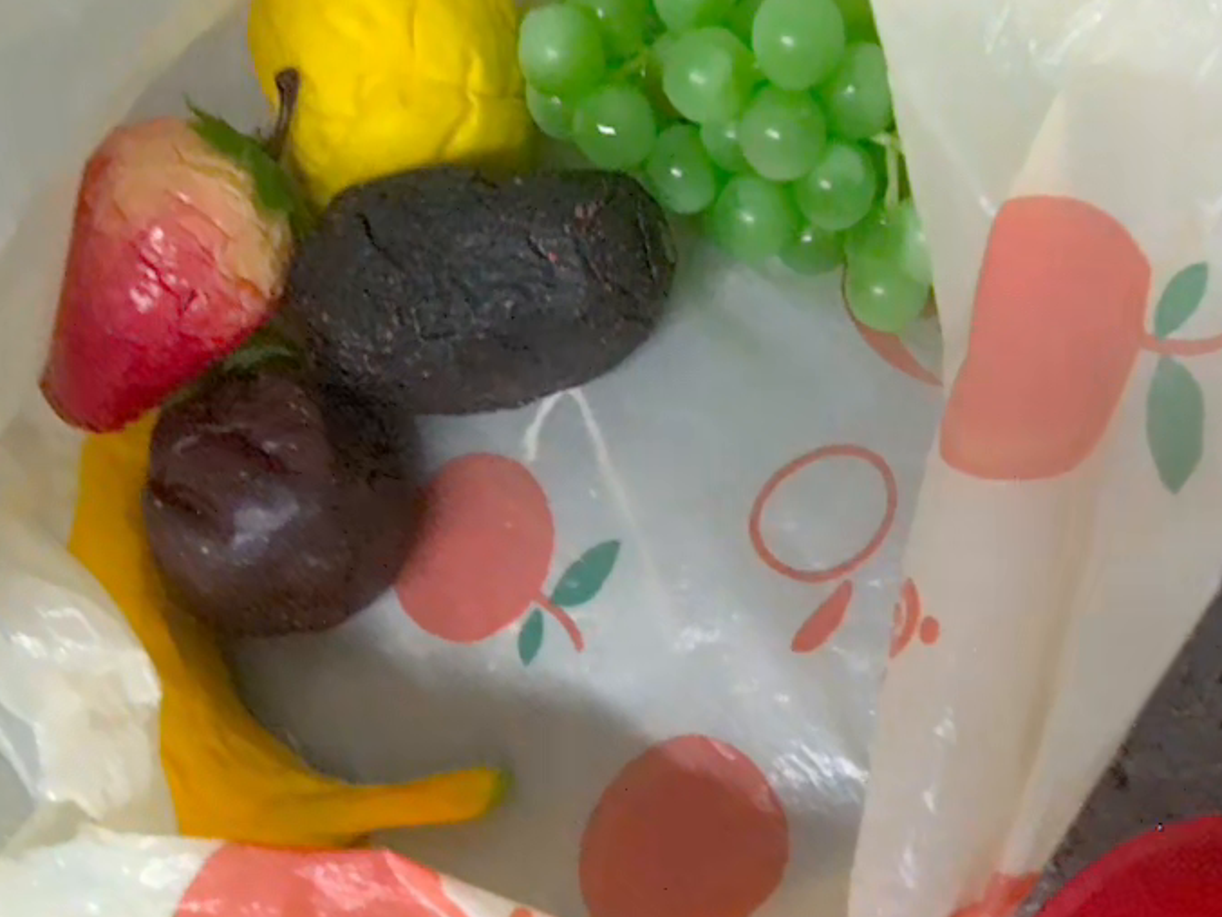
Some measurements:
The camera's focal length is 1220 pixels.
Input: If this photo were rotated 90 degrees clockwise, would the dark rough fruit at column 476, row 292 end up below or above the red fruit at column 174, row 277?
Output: below
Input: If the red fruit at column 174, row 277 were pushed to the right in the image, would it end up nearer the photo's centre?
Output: yes
